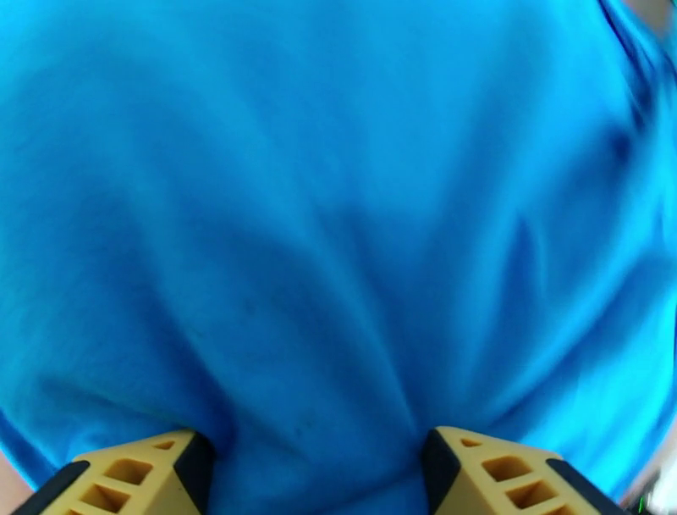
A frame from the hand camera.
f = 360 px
How far is pixel (441, 476) from me, looking through this camera (centimeters)? Reply in plain English.
Relative to the camera, pixel (441, 476) sits at a depth of 7.8 cm.
How far does the camera sit from pixel (205, 138) (centimeters)? Reply in plain English.
The z-distance from the camera to pixel (205, 138) is 7.7 cm.
camera to pixel (510, 391) distance pls
(in centimeters) Reply in plain English.
The estimated depth of pixel (510, 391) from the camera is 9.3 cm.
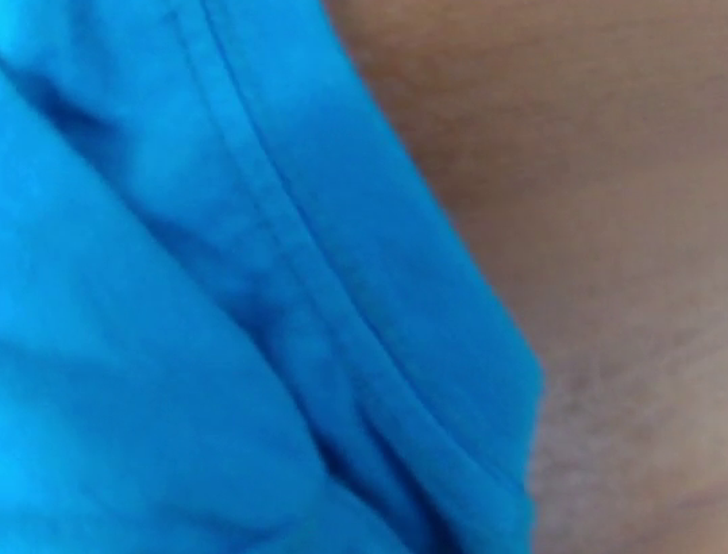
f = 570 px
How far is pixel (499, 495) from me, looking through this camera (centimeters)? Reply in plain English.
Relative to the camera, pixel (499, 495) sits at a depth of 8.1 cm.
How far does the camera sit from pixel (581, 187) (centimeters)? Reply in plain English.
The z-distance from the camera to pixel (581, 187) is 8.3 cm.
camera to pixel (623, 62) distance pls
(in centimeters) Reply in plain English.
The estimated depth of pixel (623, 62) from the camera is 8.2 cm.
